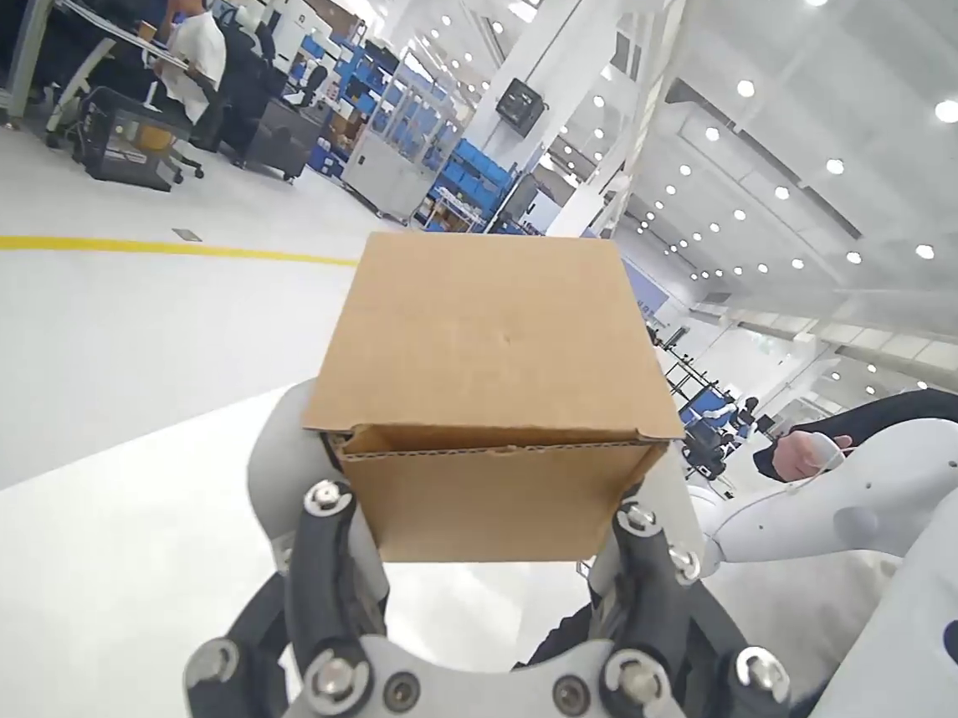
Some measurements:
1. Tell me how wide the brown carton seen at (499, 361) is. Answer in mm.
Roughly 85 mm.
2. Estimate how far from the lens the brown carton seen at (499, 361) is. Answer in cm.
The camera is 10.0 cm from the brown carton seen at (499, 361).
